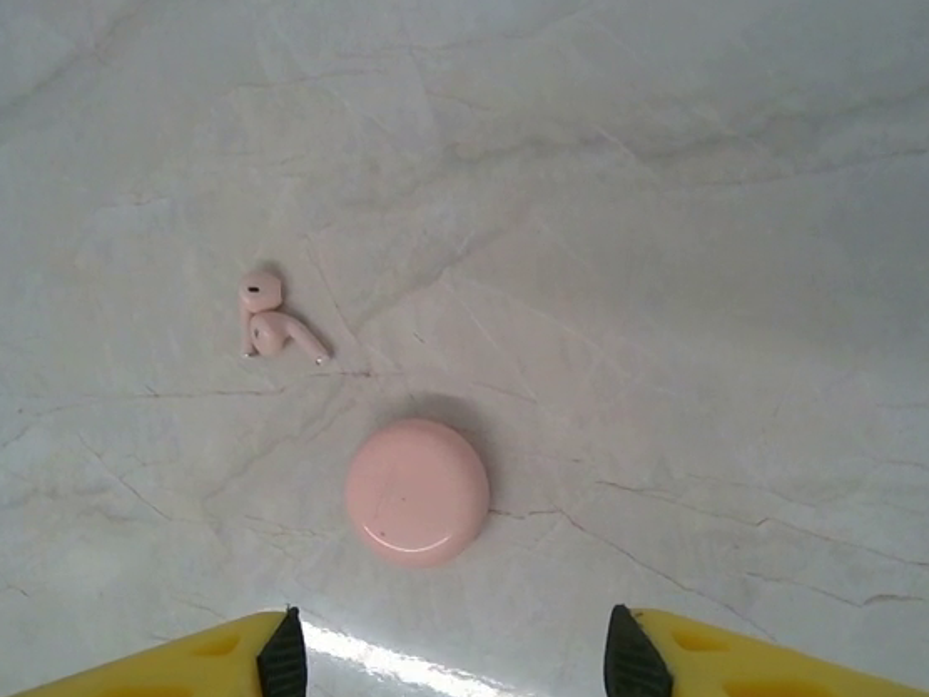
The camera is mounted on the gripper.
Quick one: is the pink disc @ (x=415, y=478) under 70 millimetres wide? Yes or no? yes
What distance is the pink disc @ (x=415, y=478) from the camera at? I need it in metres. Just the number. 0.217
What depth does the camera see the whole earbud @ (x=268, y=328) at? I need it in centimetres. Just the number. 23.9
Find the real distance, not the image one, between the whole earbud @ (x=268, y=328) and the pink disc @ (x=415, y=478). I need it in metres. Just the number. 0.079
